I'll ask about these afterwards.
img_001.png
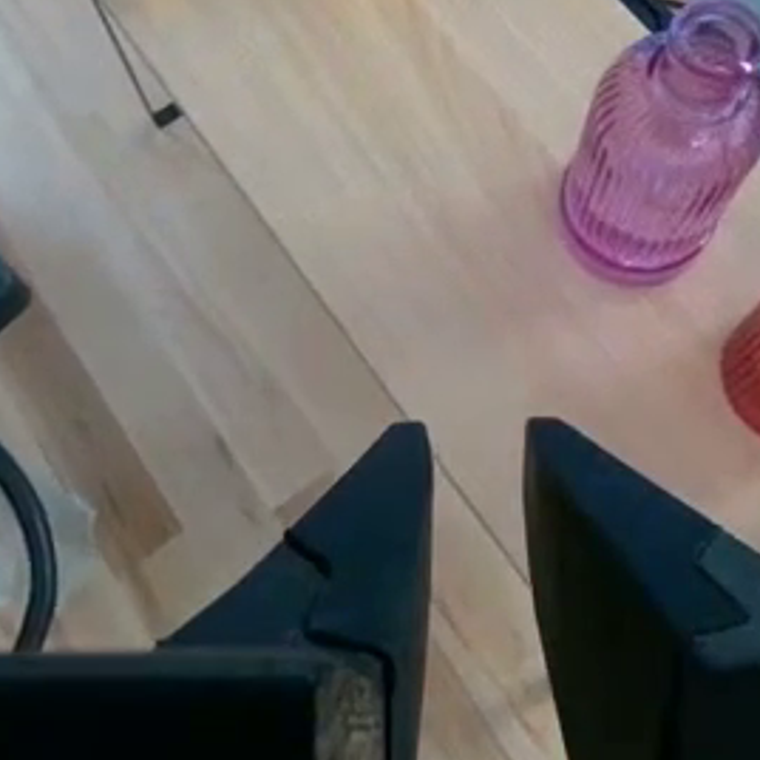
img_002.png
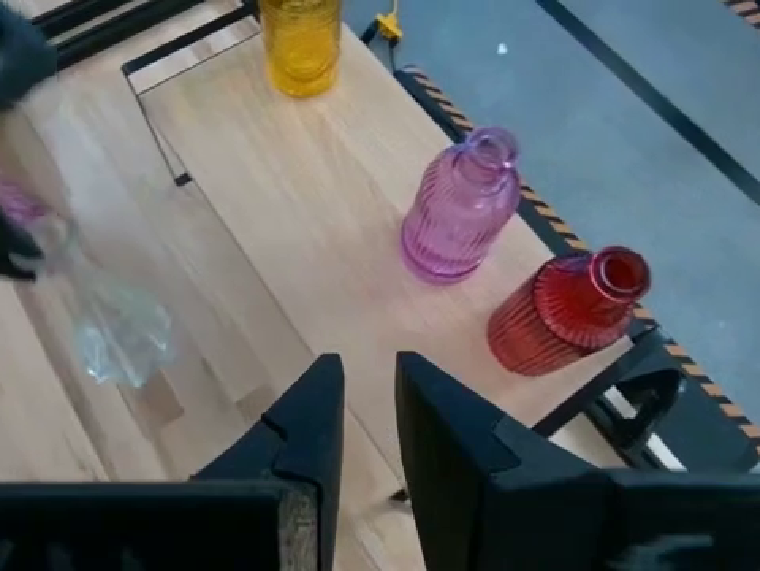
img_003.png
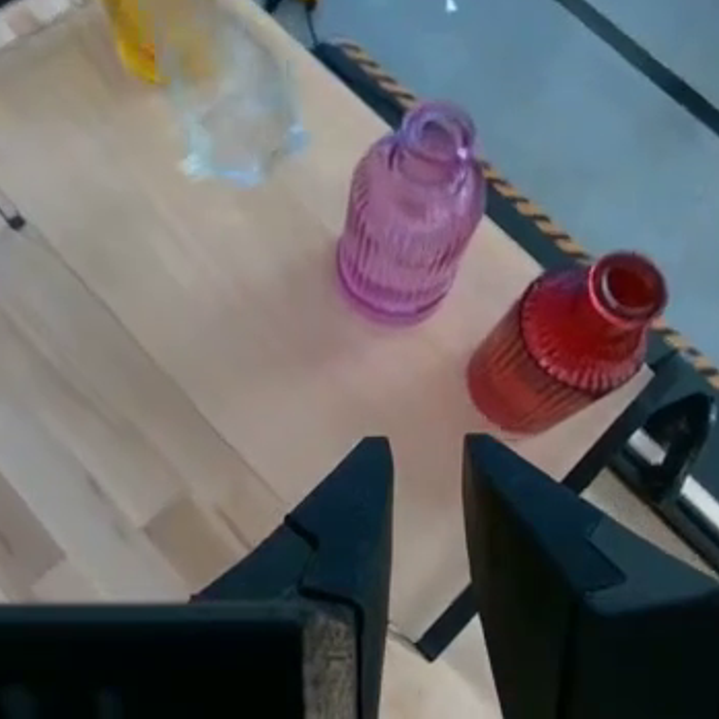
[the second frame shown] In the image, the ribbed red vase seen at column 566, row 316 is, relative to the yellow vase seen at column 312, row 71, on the right.
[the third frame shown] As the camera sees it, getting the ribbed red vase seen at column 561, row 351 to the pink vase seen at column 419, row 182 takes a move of 5.7 cm left, 6.7 cm up and 0.1 cm back.
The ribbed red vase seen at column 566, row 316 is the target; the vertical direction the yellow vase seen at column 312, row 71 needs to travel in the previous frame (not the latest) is down.
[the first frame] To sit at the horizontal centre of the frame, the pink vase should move left.
